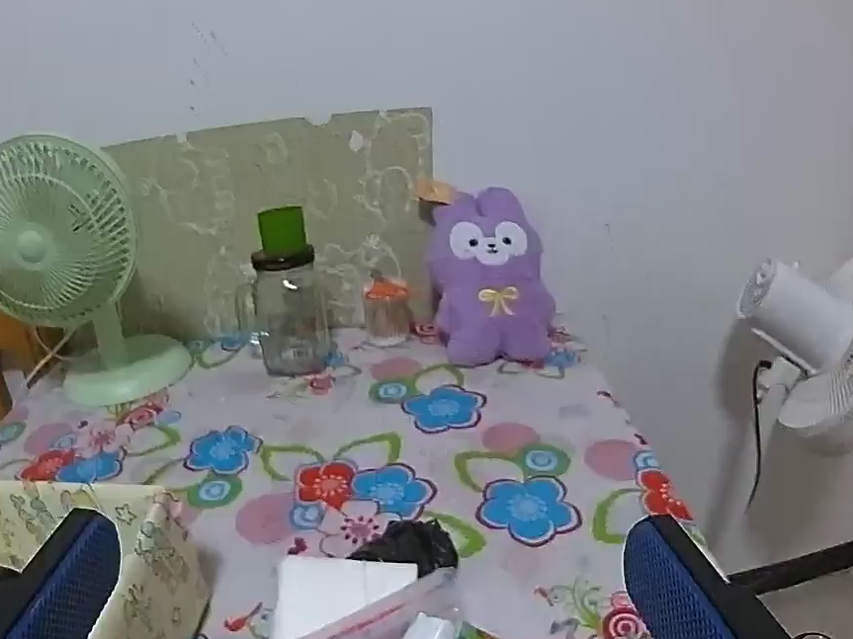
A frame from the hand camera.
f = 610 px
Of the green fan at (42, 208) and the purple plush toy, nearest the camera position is the green fan.
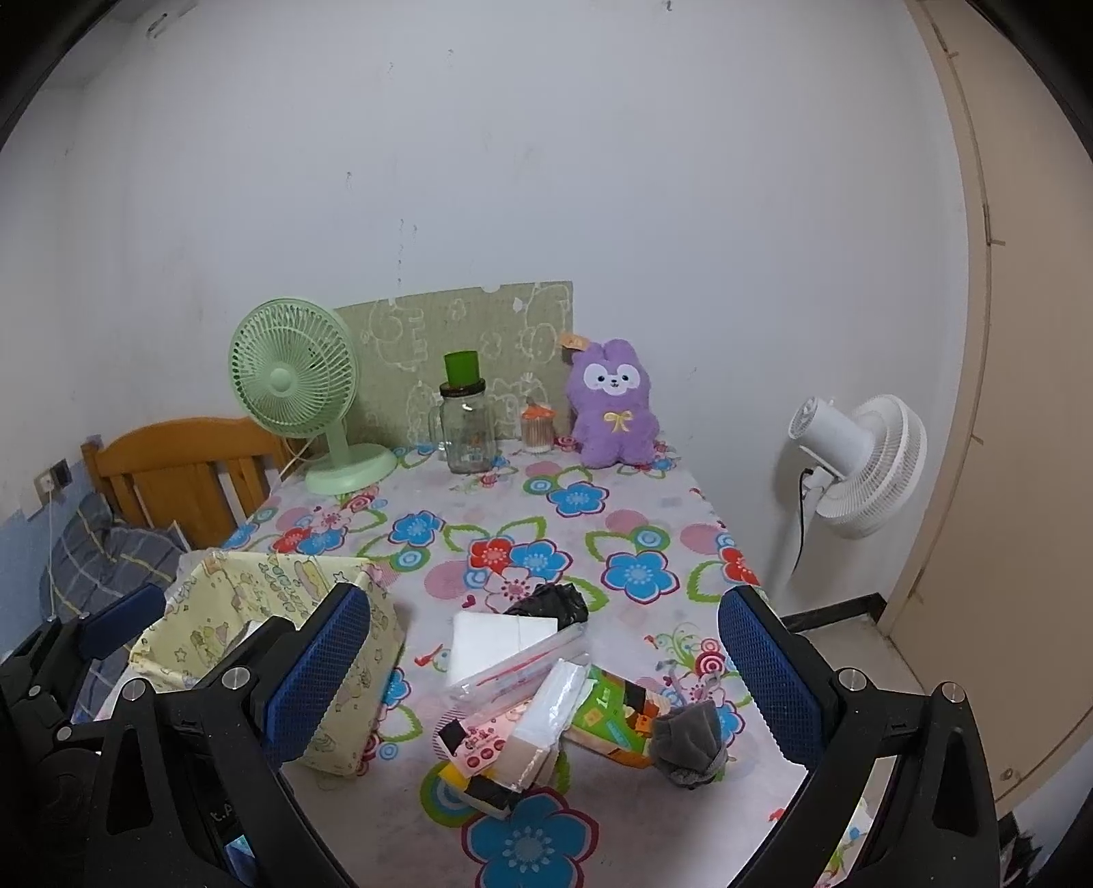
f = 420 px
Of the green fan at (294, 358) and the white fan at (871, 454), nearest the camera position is the green fan.
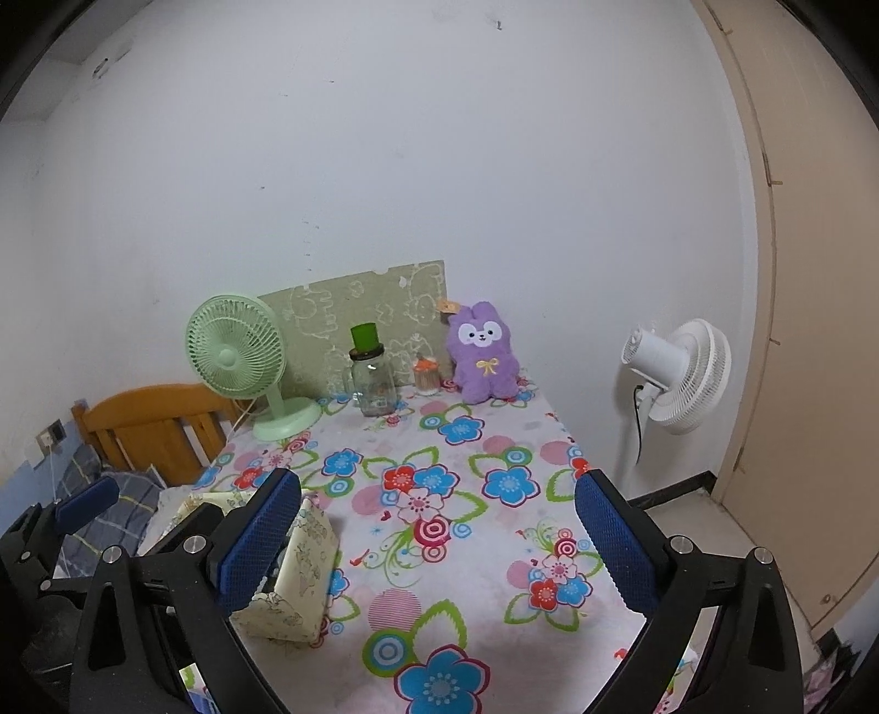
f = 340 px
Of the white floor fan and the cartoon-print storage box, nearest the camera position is the cartoon-print storage box.
